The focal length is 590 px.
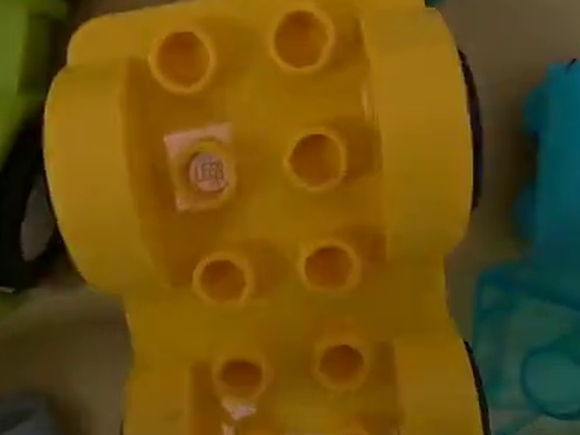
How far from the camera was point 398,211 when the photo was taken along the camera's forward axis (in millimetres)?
80

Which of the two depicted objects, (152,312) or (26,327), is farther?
(26,327)

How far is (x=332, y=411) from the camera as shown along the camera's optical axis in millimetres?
93

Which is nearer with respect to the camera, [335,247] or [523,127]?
[335,247]

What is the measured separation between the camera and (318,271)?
3.42 inches

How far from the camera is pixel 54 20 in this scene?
93mm

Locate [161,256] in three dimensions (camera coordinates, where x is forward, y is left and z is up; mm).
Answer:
(85, 19, -6)

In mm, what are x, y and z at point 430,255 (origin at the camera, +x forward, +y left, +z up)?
(86, -20, -6)

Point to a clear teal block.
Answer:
(573, 384)

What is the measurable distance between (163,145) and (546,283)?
6.7 cm

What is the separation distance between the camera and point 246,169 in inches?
3.33

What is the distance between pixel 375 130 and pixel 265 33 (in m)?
0.020

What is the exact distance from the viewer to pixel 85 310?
0.116 m

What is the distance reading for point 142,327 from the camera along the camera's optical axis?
9.1 cm

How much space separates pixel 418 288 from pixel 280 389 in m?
0.027

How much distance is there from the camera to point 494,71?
0.350 feet

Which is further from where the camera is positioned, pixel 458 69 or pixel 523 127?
pixel 523 127
